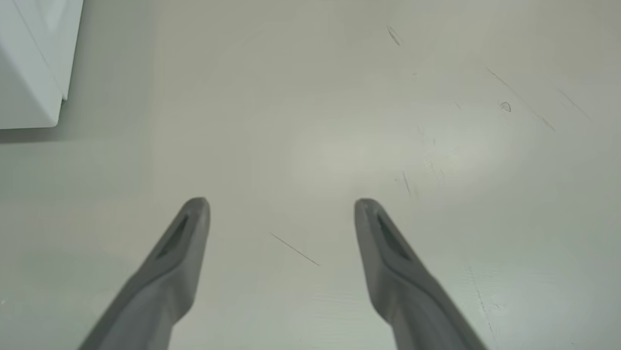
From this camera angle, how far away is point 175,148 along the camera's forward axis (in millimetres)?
444

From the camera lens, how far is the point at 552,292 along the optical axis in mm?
453

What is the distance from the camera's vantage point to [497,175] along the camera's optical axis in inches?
20.87

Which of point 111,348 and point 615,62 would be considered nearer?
point 111,348

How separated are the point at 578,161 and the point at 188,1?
64.0cm

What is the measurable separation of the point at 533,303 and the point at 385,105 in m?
0.31

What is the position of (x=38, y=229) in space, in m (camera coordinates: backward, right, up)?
(-0.355, -0.292, -0.057)

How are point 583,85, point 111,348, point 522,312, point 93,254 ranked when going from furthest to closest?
point 583,85 → point 522,312 → point 93,254 → point 111,348

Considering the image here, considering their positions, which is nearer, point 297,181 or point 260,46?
point 297,181

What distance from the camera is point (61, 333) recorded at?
1.024ft

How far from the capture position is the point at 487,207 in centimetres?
49.8

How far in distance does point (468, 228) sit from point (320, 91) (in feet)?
0.88

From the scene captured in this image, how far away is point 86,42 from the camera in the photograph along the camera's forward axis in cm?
50.3

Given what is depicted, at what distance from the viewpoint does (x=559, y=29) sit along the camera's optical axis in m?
0.75

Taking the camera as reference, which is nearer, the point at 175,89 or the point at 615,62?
the point at 175,89

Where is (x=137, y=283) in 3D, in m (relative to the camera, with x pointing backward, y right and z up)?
(-0.072, -0.037, -0.023)

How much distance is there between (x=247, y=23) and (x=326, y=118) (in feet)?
0.69

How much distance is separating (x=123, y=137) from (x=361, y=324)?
35.5 centimetres

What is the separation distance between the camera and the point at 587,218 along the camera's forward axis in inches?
20.62

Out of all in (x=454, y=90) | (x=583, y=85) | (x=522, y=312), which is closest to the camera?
(x=522, y=312)

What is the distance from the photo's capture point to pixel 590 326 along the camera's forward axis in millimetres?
440

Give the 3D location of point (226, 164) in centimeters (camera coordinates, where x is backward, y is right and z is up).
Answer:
(-44.8, -10.6, 1.4)

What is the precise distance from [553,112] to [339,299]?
47.3 cm
